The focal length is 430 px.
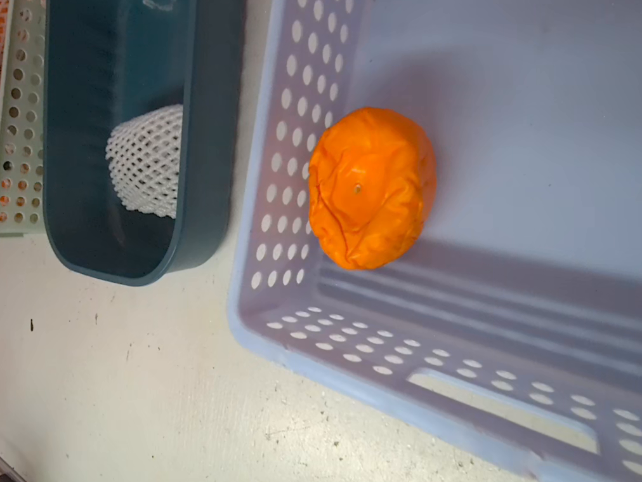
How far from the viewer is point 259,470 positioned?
31.0 centimetres

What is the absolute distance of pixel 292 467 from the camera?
0.973ft

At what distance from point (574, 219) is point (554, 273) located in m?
0.025

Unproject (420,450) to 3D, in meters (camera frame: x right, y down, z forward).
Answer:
(0.058, 0.118, 0.260)

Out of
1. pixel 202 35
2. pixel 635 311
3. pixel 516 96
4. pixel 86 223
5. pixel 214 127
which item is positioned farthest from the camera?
pixel 86 223

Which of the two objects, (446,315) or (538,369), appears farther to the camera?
(446,315)

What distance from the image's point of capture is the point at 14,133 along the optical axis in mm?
353

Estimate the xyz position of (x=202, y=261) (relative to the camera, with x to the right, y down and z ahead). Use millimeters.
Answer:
(-93, 15, 316)

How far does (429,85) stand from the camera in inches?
10.18

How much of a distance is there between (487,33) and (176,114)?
187 millimetres

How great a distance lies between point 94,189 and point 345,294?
24.9 centimetres

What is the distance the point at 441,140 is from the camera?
0.837 ft

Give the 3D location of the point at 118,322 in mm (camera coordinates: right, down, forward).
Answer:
(-200, 74, 385)

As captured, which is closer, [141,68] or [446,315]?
[446,315]

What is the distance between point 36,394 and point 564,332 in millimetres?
530

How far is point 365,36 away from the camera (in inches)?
10.82

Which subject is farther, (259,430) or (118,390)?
(118,390)

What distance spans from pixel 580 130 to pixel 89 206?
13.95 inches

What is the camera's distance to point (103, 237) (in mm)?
361

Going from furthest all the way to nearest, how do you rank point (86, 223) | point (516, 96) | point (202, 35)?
point (86, 223) > point (202, 35) > point (516, 96)

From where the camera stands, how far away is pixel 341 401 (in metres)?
0.283

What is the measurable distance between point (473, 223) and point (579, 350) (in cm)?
7.5

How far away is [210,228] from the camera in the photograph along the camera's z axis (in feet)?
0.970
